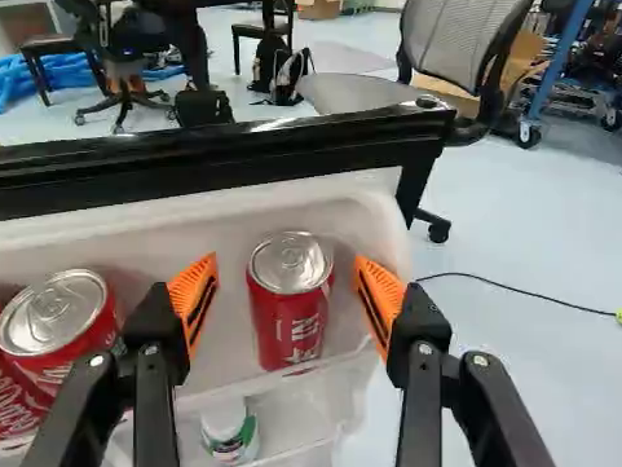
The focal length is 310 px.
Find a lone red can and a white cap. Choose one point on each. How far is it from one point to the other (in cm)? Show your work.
Lone red can: pixel (290, 329), depth ≈ 19.7 cm
White cap: pixel (229, 422), depth ≈ 27.4 cm
Gap in the image plane ≈ 12.5 cm
Depth gap = 27.4 - 19.7 = 7.7 cm
Straight-line distance = √(gap in the image plane² + depth gap²) = √(12.5² + 7.7²) = 14.7 cm
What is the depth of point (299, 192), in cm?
19.2
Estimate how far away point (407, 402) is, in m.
0.101
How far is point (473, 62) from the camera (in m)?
0.881
